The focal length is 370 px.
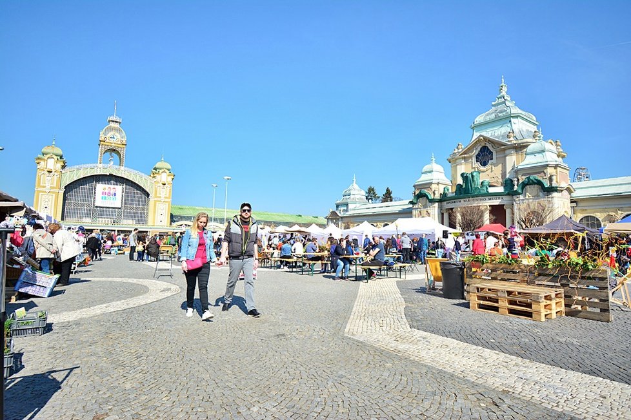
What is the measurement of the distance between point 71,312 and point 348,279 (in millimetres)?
9129

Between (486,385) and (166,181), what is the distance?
77340mm

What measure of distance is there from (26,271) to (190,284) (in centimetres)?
378

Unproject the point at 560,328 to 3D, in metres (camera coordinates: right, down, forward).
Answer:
(3.98, 1.93, 6.08)

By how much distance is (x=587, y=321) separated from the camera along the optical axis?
6754 millimetres

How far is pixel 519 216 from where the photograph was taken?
42.7 meters

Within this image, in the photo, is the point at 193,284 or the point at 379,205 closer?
the point at 193,284

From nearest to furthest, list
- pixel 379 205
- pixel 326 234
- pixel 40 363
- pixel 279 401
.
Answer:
pixel 279 401
pixel 40 363
pixel 326 234
pixel 379 205

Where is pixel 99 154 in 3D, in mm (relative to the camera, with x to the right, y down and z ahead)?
(-42387, -10834, 73562)

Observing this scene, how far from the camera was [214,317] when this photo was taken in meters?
6.60

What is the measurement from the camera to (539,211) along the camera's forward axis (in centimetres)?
3991

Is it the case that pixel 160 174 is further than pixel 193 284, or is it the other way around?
pixel 160 174

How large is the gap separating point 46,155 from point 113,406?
258 ft

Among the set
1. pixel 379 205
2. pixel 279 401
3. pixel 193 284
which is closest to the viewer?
pixel 279 401

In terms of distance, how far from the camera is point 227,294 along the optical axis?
7.17 m

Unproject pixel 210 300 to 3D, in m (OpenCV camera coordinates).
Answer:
(-2.38, 2.06, 8.50)

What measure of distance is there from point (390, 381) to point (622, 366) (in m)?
2.82

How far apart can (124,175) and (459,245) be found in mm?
65737

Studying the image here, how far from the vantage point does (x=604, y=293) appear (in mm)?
6770

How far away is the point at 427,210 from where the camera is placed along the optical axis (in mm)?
52344

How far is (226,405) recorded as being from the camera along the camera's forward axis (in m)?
3.14

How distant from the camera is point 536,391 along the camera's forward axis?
11.5 ft

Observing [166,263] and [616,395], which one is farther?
[166,263]
